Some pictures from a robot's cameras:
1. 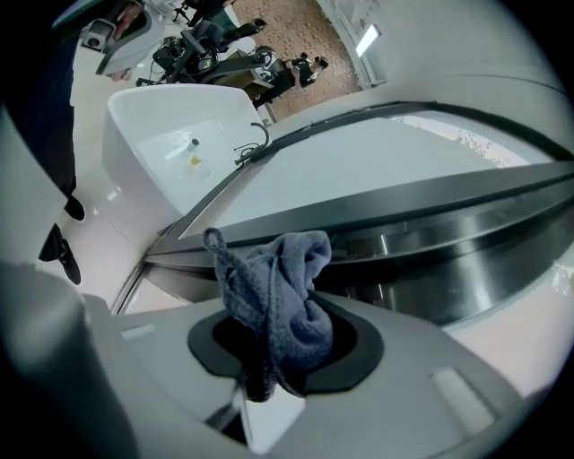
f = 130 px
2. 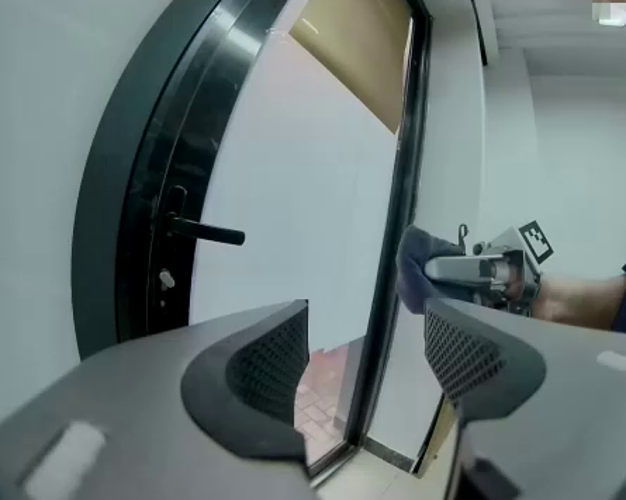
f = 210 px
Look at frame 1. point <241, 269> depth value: 0.065 meters.
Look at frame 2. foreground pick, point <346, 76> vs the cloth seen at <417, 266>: The cloth seen at <417, 266>.
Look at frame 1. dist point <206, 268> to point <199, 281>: 0.044 meters.
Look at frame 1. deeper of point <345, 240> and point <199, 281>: Point <199, 281>.
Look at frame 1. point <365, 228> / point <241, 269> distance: 0.159 meters.
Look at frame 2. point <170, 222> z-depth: 0.303 meters.
